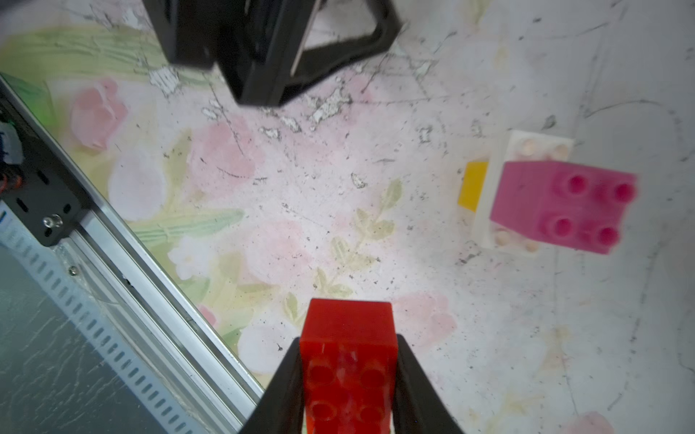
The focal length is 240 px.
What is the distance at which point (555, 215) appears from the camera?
0.324 ft

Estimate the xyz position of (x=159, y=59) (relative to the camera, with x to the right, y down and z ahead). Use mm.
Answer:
(-160, -123, 210)

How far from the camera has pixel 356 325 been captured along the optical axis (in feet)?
0.272

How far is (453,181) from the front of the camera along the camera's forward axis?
0.194 meters

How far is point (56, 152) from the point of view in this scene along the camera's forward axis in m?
0.238

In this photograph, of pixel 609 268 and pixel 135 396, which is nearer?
pixel 609 268

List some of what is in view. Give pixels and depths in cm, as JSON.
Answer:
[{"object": "mat", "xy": [301, 233], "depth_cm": 21.8}, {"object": "pink stem", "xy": [564, 202], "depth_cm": 9.8}, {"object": "red brick", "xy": [348, 319], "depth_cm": 8.5}, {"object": "white crossbar", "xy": [526, 147], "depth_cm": 12.8}]

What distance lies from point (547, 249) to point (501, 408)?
5.60 inches

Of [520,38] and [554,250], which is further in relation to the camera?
[554,250]

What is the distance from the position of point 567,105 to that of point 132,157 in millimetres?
365

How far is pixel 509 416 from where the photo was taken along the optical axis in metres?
0.220

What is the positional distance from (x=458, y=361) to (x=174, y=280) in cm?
28.1

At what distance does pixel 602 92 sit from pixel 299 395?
0.839 ft

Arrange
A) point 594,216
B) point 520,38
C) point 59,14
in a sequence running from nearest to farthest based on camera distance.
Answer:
point 594,216, point 520,38, point 59,14

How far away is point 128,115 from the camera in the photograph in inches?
8.74

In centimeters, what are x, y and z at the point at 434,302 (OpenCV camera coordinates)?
(7.9, 7.3, 21.2)

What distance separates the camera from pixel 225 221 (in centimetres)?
22.6

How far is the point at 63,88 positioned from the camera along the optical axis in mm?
226
